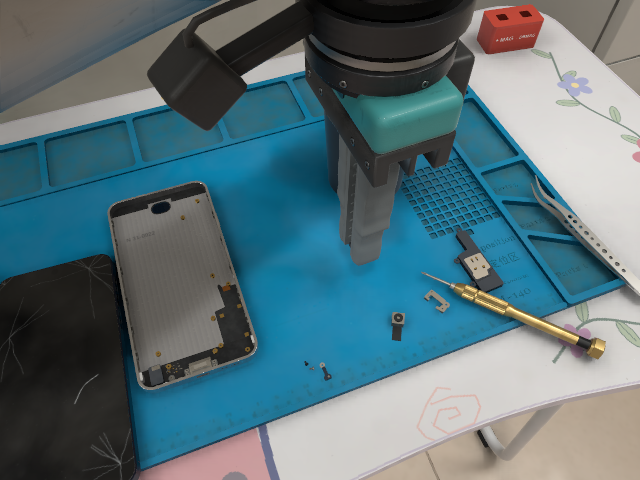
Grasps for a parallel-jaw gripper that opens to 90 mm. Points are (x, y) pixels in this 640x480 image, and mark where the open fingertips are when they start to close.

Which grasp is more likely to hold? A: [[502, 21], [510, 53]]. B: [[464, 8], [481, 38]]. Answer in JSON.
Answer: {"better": "A", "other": "finger_hits_object"}

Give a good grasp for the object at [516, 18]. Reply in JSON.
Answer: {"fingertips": [[475, 25], [539, 48]]}

